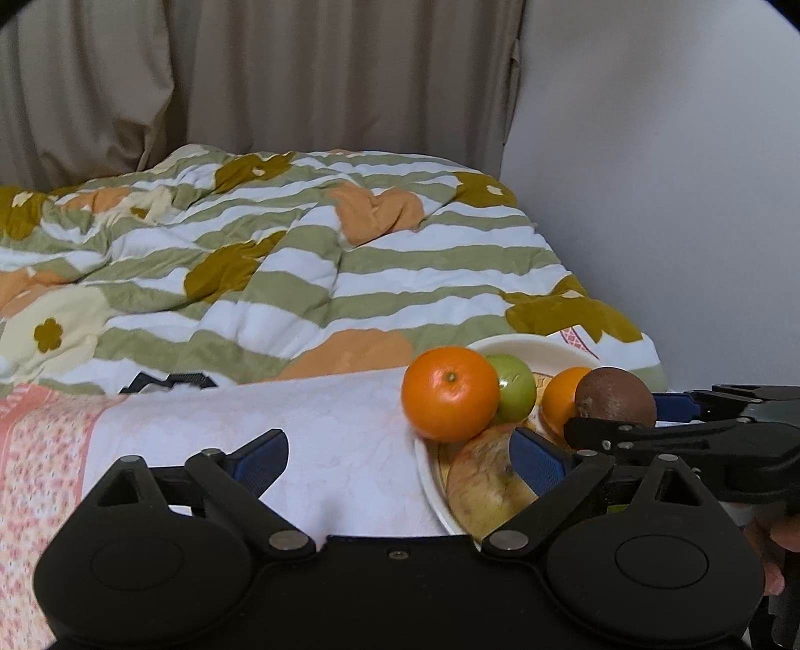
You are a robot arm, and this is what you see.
Measure the width of the big orange at <451, 387> from the image.
about 58 mm
